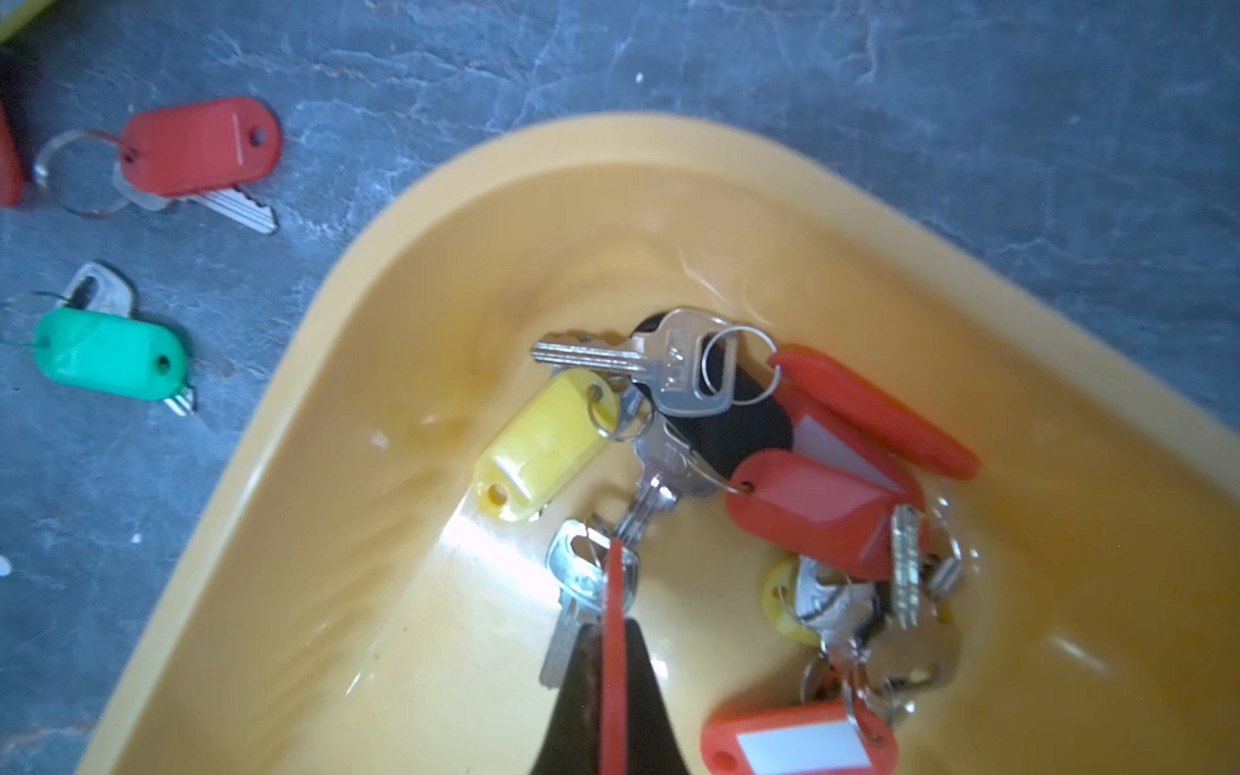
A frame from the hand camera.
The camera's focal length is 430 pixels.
[request] Taking the camera as the origin, where is the red-tagged key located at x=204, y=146? Express it as x, y, z in centimetres along x right, y down, z forward.
[reply] (-11.8, -6.5, 12.7)
